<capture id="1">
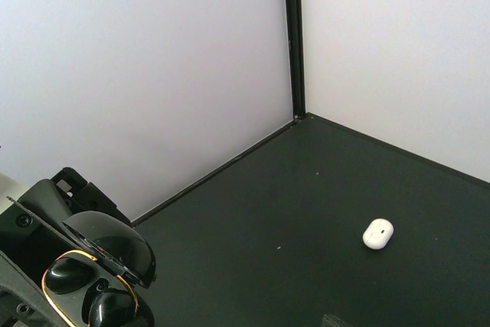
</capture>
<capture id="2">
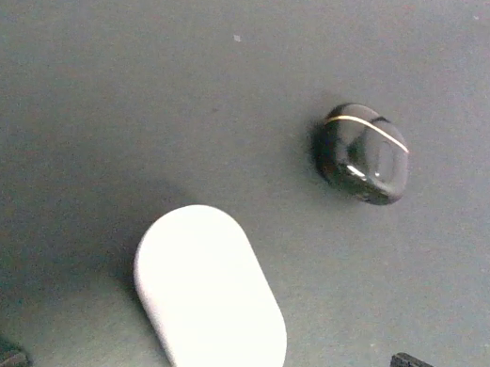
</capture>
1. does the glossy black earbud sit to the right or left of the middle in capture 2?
right
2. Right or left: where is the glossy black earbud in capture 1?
left
